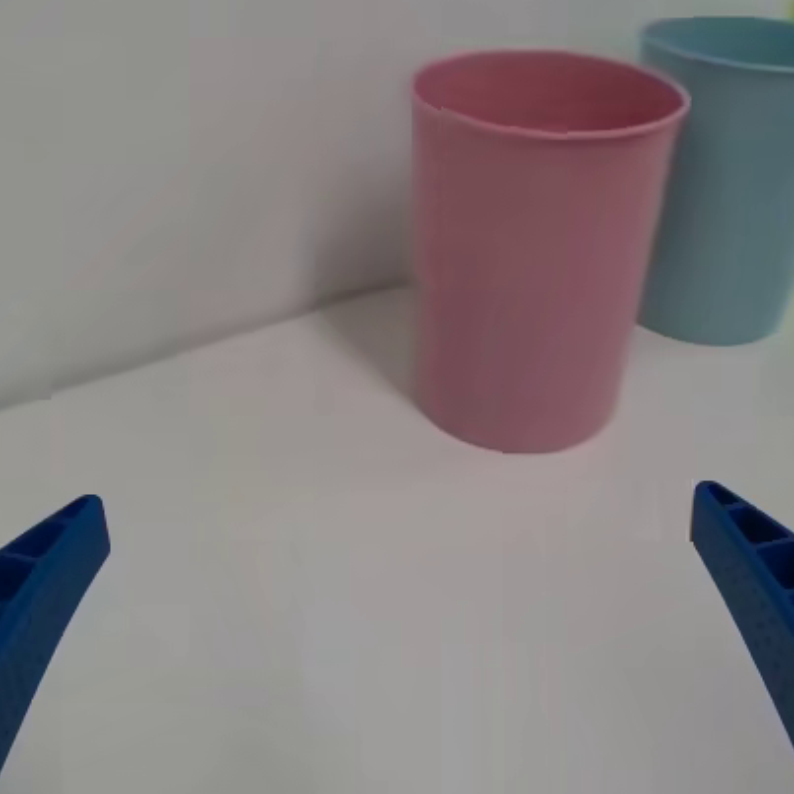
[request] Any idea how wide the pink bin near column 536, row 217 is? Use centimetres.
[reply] 14.1 cm
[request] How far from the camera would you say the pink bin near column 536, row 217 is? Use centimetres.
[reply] 41.5 cm
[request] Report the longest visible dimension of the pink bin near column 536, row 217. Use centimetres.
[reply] 26.6 cm
